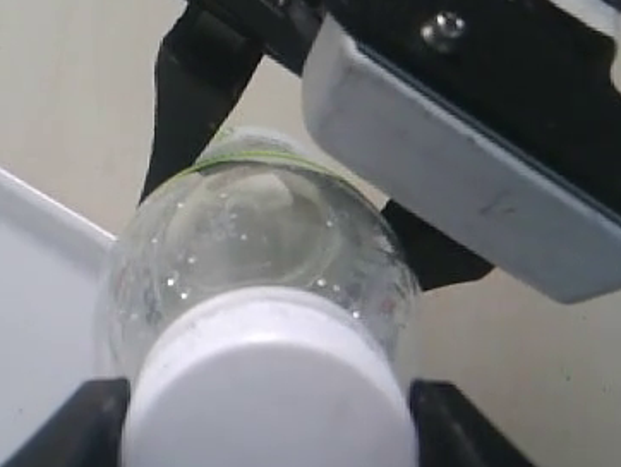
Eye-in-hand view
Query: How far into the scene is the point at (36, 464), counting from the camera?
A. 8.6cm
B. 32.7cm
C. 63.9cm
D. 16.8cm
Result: A.
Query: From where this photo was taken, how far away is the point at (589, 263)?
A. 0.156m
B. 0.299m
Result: A.
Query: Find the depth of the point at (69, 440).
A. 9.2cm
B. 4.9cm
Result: A.
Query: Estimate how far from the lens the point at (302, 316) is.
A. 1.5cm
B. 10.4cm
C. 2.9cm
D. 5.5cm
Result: B.
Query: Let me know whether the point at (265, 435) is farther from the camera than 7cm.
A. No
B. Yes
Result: B.
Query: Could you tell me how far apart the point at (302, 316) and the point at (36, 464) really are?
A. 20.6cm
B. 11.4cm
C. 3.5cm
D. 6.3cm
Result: C.
